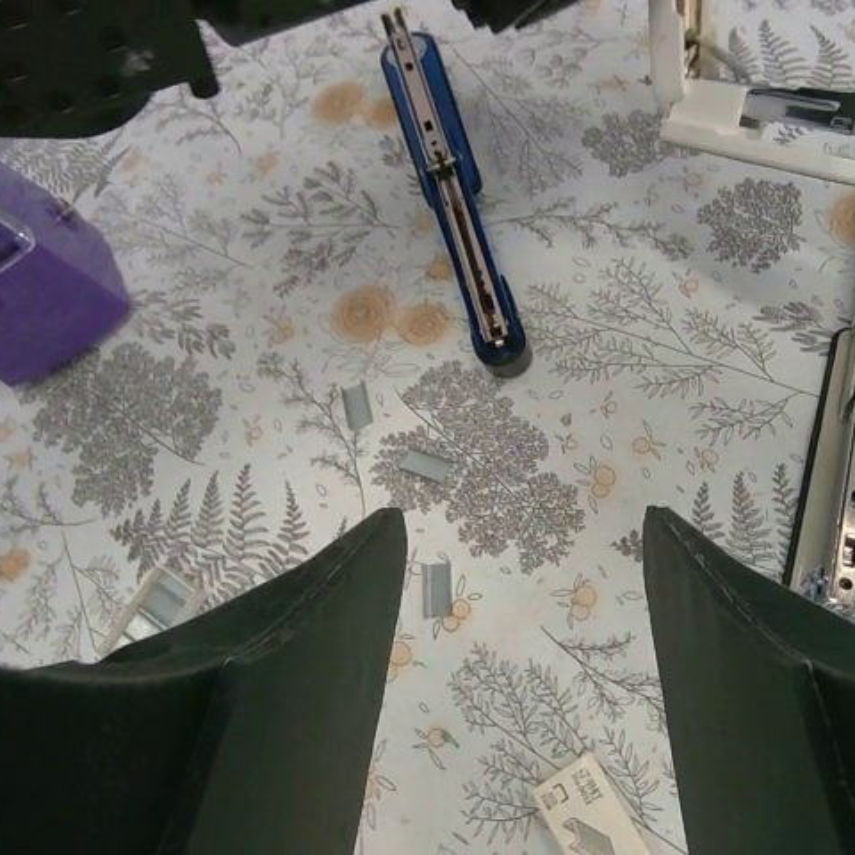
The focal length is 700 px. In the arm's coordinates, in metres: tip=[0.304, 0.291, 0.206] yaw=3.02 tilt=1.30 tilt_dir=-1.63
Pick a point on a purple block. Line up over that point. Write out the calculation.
Purple block: pixel (43, 294)
Going straight down, the gripper lands at: (614, 643)
Offset right in the picture ≈ -0.324 m
Offset up in the picture ≈ 0.199 m
Picture right, in the arm's axes = (cos(yaw), sin(yaw)) = (cos(3.02), sin(3.02)) = (-0.993, 0.121)
Picture up, in the arm's axes = (-sin(yaw), cos(yaw)) = (-0.121, -0.993)
Move = offset right × picture right + offset up × picture up = -0.324 × (-0.993, 0.121) + 0.199 × (-0.121, -0.993) = (0.298, -0.237) m
Goal = tip + move = (0.304, 0.291) + (0.298, -0.237) = (0.602, 0.054) m
Length of the move = √(0.298² + (-0.237)²) = 0.381 m
Lined up already (within 0.02 m)? 0.381 ≥ 0.02, so no
